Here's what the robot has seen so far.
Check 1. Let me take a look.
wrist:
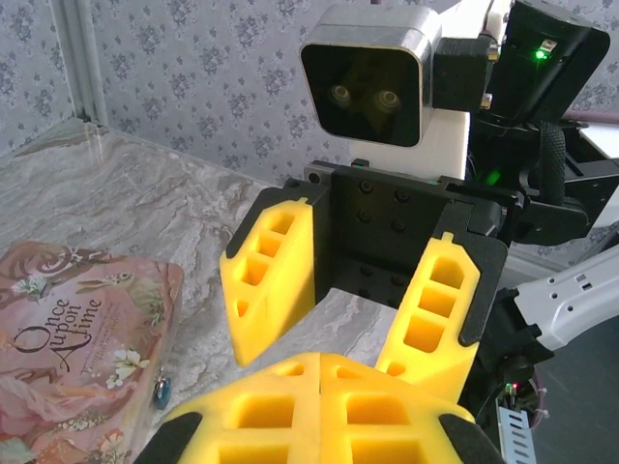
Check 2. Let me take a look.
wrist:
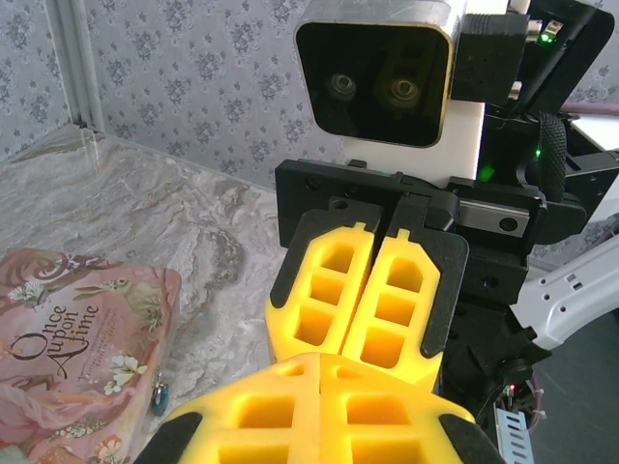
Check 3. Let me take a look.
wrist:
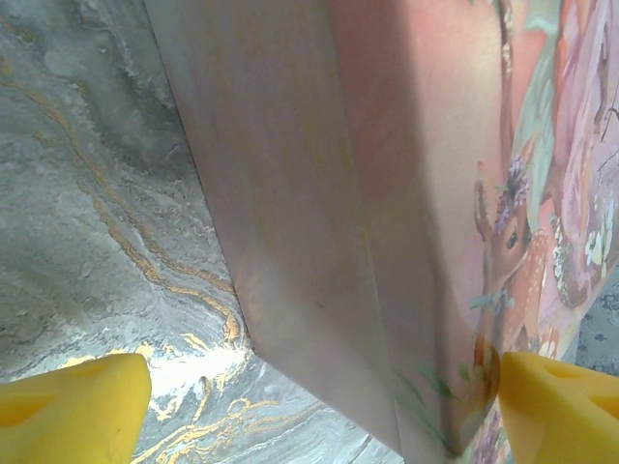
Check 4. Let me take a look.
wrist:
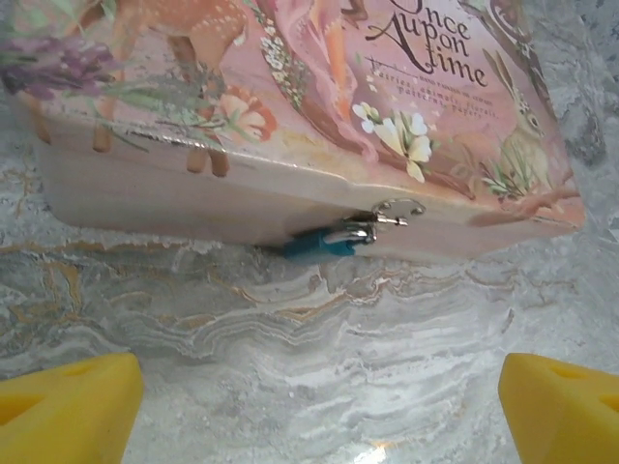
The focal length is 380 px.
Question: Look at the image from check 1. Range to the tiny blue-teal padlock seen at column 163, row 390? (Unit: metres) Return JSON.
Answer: {"estimate_m": 0.369}

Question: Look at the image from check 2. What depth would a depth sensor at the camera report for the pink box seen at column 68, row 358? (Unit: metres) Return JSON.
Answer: {"estimate_m": 0.335}

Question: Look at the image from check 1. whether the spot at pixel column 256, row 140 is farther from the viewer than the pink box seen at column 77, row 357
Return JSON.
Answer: {"estimate": true}

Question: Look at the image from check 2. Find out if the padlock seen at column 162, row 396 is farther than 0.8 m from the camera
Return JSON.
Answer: {"estimate": false}

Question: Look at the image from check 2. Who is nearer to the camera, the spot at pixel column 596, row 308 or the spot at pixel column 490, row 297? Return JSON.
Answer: {"estimate": "spot at pixel column 490, row 297"}

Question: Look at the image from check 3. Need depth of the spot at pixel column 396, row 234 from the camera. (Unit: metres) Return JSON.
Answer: {"estimate_m": 0.066}

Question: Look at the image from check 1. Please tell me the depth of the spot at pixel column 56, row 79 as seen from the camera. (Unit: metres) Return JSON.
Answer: {"estimate_m": 0.676}

